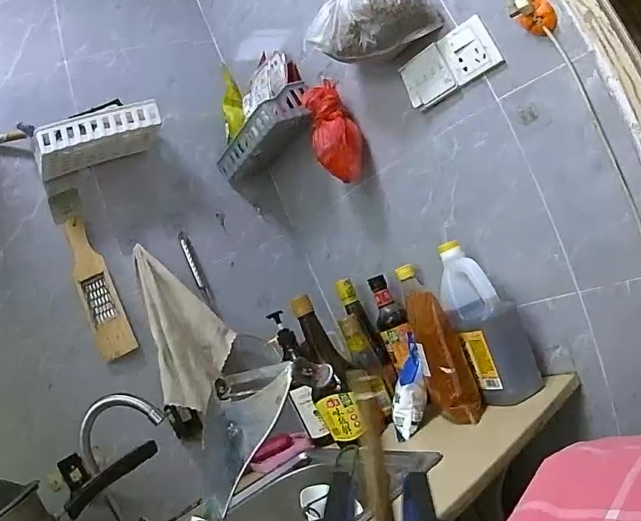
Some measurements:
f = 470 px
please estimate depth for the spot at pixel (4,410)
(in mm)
~644 mm.
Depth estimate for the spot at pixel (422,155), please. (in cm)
~73.1 cm.
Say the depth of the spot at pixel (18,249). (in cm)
~74.3 cm.
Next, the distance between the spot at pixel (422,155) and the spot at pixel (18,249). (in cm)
~73.3 cm.
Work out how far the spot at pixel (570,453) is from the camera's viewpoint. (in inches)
~14.1 in.
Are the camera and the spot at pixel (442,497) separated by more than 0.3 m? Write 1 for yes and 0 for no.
1
